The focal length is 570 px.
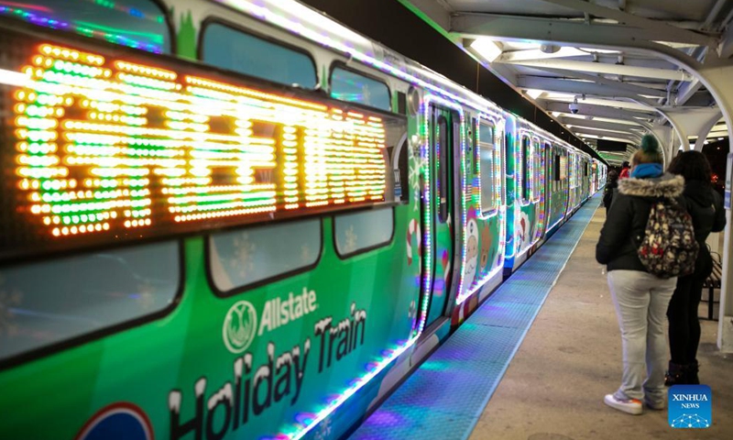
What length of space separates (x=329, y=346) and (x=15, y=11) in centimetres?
183

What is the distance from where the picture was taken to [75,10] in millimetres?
1314

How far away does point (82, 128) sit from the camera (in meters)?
1.30

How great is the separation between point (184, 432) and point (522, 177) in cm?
695

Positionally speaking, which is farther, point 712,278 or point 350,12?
point 712,278

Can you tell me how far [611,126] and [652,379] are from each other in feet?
54.2

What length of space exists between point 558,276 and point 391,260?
17.3ft

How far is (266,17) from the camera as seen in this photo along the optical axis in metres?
2.04

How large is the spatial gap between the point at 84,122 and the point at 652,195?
2863mm

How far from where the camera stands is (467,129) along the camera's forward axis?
5.01 metres

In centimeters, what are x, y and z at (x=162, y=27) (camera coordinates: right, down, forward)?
(-57, -54, 158)

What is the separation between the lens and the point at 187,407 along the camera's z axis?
1688mm

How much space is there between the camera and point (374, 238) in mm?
3012

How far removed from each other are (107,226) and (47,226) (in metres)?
0.16

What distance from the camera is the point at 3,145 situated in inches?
44.5

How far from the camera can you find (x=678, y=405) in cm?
342

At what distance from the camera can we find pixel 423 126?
3771 millimetres

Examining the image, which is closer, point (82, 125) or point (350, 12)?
point (82, 125)

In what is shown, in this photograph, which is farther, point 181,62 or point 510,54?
point 510,54

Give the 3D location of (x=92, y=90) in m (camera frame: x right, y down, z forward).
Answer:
(-0.64, -0.30, 1.32)

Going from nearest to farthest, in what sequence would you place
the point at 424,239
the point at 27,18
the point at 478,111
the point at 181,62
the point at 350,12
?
the point at 27,18 → the point at 181,62 → the point at 350,12 → the point at 424,239 → the point at 478,111

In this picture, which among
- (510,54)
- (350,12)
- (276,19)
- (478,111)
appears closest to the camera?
(276,19)

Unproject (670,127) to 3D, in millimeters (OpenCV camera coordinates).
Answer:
(8108, -2458, 15180)
